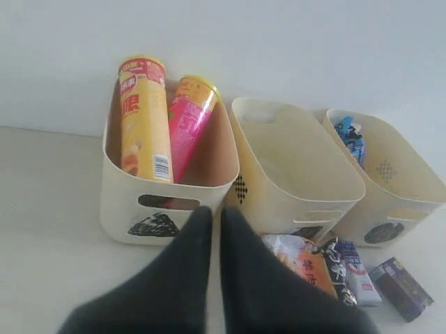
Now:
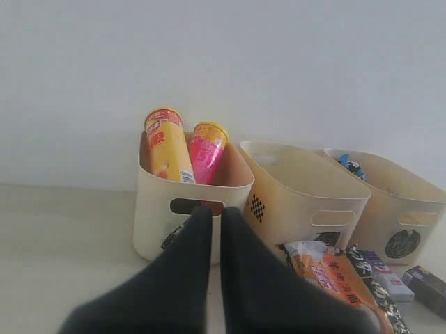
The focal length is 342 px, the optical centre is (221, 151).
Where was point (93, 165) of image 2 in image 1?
[59, 109]
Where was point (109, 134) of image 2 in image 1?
[76, 78]
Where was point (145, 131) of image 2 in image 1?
[118, 82]
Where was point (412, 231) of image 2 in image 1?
[398, 224]
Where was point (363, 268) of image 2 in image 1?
[337, 272]
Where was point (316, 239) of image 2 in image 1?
[295, 232]
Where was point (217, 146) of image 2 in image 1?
[203, 109]
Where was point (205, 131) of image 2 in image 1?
[192, 89]
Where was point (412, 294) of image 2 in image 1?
[380, 300]
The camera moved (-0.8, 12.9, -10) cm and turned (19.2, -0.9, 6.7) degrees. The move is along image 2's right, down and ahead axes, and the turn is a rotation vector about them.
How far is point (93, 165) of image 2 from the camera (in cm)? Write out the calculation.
Match in image 1: (59, 109)
Lens distortion: small
Corrected for the turn = (59, 109) rotated by (-19.2, 0.9, -6.7) degrees = (65, 244)
Parallax in y = 244 − 165 = 79 px
Pixels from centre = 244 − 151 = 93 px
Depth = (focal length × move down − pixels from centre × move ahead) / parallax = (342 × 12.9 − 93 × (-10)) / 79 = (4411.8 − (-930)) / 79 = 5341.8 / 79 = 67.6 cm
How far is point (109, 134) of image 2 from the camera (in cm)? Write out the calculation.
Match in image 1: (76, 78)
Lens distortion: small
Corrected for the turn = (76, 78) rotated by (-19.2, 0.9, -6.7) degrees = (83, 211)
Parallax in y = 211 − 134 = 77 px
Pixels from centre = 211 − 151 = 60 px
Depth = (focal length × move down − pixels from centre × move ahead) / parallax = (342 × 12.9 − 60 × (-10)) / 77 = (4411.8 − (-600)) / 77 = 5011.8 / 77 = 65.1 cm
